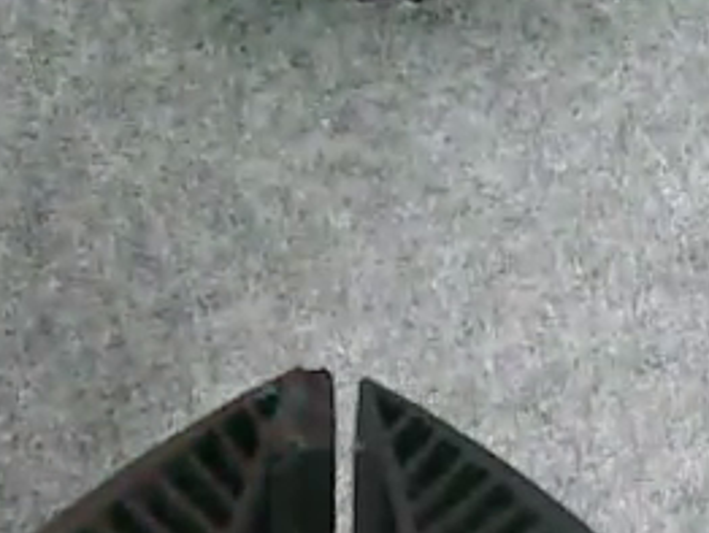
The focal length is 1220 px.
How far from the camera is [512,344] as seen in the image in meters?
0.286

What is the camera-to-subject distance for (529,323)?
0.286 m

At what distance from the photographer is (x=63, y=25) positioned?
253mm

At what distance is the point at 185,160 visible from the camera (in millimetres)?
262

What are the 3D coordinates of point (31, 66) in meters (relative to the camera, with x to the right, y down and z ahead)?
(-0.066, -0.041, 0.253)

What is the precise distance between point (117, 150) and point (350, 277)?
58 millimetres

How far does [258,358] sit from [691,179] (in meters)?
0.114

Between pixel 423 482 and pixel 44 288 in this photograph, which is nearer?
pixel 423 482

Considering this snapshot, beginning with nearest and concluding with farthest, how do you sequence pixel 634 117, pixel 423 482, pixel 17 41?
pixel 423 482 → pixel 17 41 → pixel 634 117

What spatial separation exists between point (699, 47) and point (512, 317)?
0.264 ft

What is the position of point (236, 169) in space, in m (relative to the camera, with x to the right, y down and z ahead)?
(-0.025, -0.021, 0.265)

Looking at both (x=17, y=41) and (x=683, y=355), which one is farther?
(x=683, y=355)

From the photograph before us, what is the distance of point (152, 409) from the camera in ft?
0.873

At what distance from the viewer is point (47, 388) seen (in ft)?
0.853

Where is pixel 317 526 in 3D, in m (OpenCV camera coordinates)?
(-0.004, 0.026, 0.125)

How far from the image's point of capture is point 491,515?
11.0 centimetres

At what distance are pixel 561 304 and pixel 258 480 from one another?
0.594ft

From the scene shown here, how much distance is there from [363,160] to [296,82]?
0.023 metres

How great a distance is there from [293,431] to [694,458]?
7.93 inches

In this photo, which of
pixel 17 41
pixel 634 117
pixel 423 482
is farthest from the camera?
pixel 634 117

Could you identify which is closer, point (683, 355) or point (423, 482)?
point (423, 482)

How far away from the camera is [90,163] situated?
0.258 meters

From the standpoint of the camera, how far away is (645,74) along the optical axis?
0.288 m
